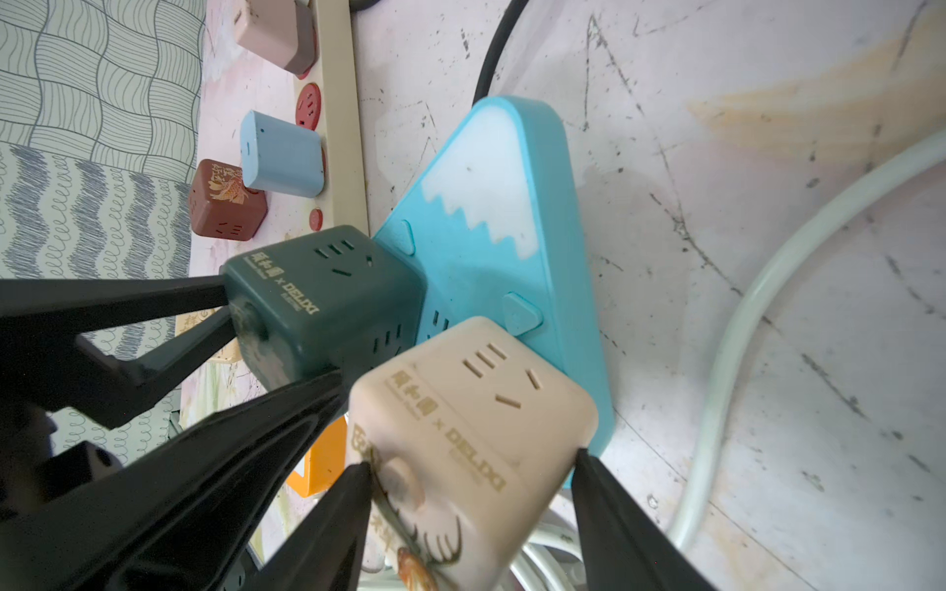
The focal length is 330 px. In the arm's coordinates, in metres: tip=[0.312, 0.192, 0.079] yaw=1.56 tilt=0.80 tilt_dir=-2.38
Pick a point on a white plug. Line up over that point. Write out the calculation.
White plug: pixel (471, 423)
Where the gripper would land: (470, 478)
Offset right in the picture ≈ 0.007 m
Offset up in the picture ≈ 0.018 m
Picture right, in the arm's axes = (cos(yaw), sin(yaw)) = (cos(1.56), sin(1.56)) = (0.011, 1.000)
Picture up, in the arm's axes = (-sin(yaw), cos(yaw)) = (-1.000, 0.011)
Move = offset right · picture right + offset up · picture up = 0.007 · (0.011, 1.000) + 0.018 · (-1.000, 0.011) = (-0.018, 0.007) m
Goal = tip + move = (0.312, 0.192) + (-0.018, 0.007) = (0.294, 0.199) m
Distance to move = √((-0.018)² + 0.007²) = 0.019 m
Lined up before moving (within 0.02 m)? 0.019 < 0.02, so yes
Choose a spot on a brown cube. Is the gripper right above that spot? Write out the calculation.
Brown cube: pixel (228, 208)
Where the gripper would land: (470, 478)
Offset right in the picture ≈ -0.342 m
Offset up in the picture ≈ 0.146 m
Picture right, in the arm's axes = (cos(yaw), sin(yaw)) = (cos(1.56), sin(1.56)) = (0.011, 1.000)
Picture up, in the arm's axes = (-sin(yaw), cos(yaw)) = (-1.000, 0.011)
Move = offset right · picture right + offset up · picture up = -0.342 · (0.011, 1.000) + 0.146 · (-1.000, 0.011) = (-0.150, -0.340) m
Goal = tip + move = (0.312, 0.192) + (-0.150, -0.340) = (0.162, -0.148) m
Distance to move = √((-0.150)² + (-0.340)²) = 0.372 m
Lined up (within 0.02 m)? 0.372 ≥ 0.02, so no
